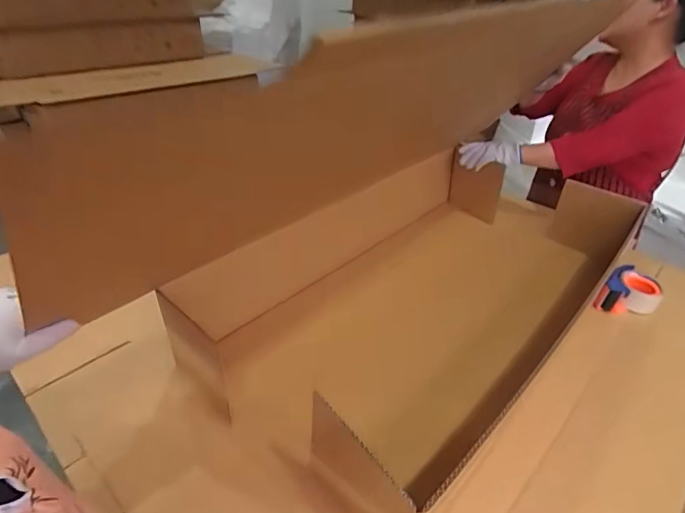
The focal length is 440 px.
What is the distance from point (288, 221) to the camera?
2.427 feet

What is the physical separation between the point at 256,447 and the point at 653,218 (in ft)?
5.465

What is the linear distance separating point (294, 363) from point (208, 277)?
26.9 cm

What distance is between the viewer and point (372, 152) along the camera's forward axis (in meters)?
0.610

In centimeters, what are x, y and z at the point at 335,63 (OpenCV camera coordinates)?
(-0.5, -15.4, 35.1)

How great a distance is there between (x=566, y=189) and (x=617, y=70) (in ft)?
1.279

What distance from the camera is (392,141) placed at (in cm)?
60.2

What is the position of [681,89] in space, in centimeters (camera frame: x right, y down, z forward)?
(75.8, -37.3, 98.7)

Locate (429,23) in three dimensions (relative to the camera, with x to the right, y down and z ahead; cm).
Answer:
(7.0, -18.8, 35.5)

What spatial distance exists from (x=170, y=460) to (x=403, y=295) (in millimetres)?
529

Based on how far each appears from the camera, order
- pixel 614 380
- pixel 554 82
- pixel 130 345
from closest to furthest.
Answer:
pixel 614 380 → pixel 130 345 → pixel 554 82

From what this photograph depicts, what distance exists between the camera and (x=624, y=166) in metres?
1.103

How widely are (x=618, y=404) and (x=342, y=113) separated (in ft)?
2.072

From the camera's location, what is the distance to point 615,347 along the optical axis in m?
0.812

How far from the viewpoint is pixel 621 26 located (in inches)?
43.94

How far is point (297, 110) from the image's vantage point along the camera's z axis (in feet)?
1.496

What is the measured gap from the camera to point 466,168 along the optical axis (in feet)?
3.846

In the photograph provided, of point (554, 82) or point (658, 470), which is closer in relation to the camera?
point (658, 470)

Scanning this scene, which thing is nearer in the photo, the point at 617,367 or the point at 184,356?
the point at 184,356

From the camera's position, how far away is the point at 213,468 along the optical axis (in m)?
0.594

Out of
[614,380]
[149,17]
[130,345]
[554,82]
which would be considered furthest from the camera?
[149,17]

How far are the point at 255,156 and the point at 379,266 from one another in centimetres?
41.4

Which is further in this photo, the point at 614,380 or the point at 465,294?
the point at 465,294
